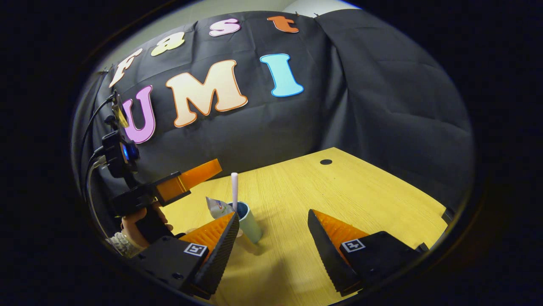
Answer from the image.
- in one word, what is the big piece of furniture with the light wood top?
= table
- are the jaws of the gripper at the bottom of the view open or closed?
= they're open
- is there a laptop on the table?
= no, there isn't a laptop on the table.
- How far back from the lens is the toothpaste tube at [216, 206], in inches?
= 7.9
